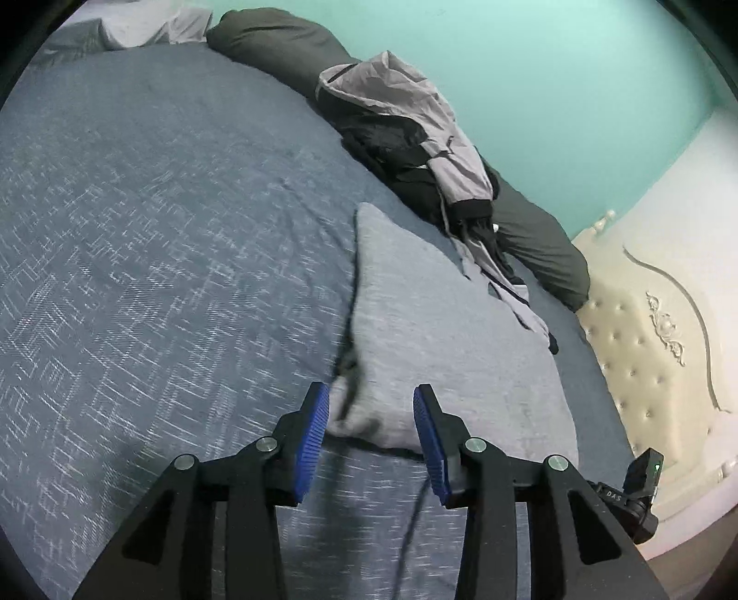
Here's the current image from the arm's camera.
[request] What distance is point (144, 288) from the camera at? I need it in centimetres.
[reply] 13.2 cm
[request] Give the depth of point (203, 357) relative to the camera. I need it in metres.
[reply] 0.141 m
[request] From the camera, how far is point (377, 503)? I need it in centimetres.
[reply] 16.0 cm
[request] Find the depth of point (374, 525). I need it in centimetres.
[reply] 14.7 cm
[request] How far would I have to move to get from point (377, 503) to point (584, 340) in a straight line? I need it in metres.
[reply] 1.213 m
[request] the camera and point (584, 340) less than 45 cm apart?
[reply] no
